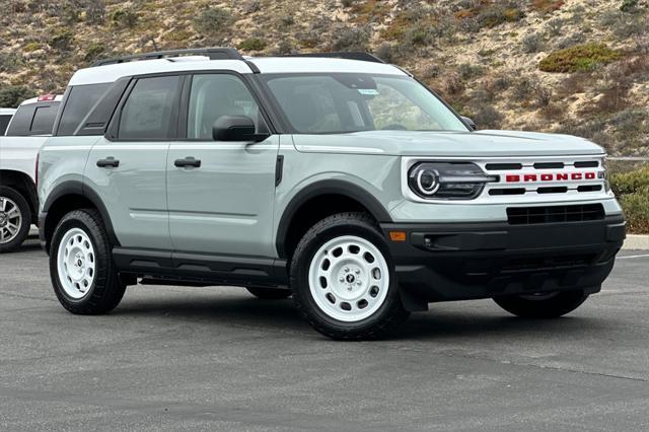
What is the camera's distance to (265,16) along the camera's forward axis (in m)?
56.4

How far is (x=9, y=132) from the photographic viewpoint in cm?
1881

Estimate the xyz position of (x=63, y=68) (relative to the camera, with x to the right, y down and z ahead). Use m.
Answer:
(-10.36, -5.86, 55.62)

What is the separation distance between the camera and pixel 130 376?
805cm

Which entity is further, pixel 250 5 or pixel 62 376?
pixel 250 5

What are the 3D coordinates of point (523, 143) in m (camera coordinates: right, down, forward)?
(1.31, -0.47, 9.18)

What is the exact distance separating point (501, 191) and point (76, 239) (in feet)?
12.6

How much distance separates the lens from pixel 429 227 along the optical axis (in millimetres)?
8719

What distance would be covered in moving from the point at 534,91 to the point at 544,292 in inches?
1329

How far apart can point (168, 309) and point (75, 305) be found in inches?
33.2

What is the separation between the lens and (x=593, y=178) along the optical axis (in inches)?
373

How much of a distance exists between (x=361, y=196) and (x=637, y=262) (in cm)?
742

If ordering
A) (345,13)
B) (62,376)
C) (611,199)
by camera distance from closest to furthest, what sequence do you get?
(62,376)
(611,199)
(345,13)

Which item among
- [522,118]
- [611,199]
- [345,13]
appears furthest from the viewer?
[345,13]

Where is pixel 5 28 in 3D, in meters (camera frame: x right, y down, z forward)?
(-14.00, -8.21, 61.53)

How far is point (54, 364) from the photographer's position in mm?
8594

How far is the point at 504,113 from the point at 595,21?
690 centimetres

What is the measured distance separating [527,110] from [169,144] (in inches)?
1277

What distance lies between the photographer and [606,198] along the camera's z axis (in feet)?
31.2

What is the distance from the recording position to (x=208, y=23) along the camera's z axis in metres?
55.4

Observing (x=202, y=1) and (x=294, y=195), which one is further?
(x=202, y=1)

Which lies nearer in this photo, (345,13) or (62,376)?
(62,376)

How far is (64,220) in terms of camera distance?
1116 centimetres
